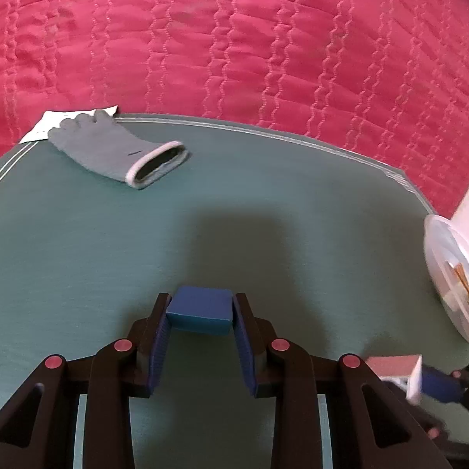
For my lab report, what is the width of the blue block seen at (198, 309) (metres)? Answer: Roughly 0.031 metres.
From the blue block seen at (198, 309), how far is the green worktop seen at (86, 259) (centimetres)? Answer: Roughly 9.6 centimetres.
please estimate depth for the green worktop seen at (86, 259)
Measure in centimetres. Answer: Roughly 15.5 centimetres.
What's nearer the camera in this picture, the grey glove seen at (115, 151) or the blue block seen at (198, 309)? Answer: The blue block.
